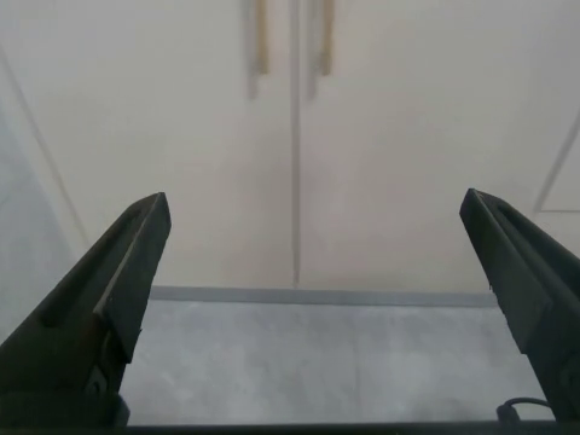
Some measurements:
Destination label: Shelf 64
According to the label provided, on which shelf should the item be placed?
The item should be placed on shelf 64.
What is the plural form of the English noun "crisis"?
The plural form of "crisis" is "crises".
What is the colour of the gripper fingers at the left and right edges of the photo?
Black
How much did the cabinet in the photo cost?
Cannot be determined from the photo.
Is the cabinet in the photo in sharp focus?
No, the cabinet appears somewhat soft and blurred.
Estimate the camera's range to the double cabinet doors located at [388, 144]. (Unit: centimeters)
62.9 centimeters
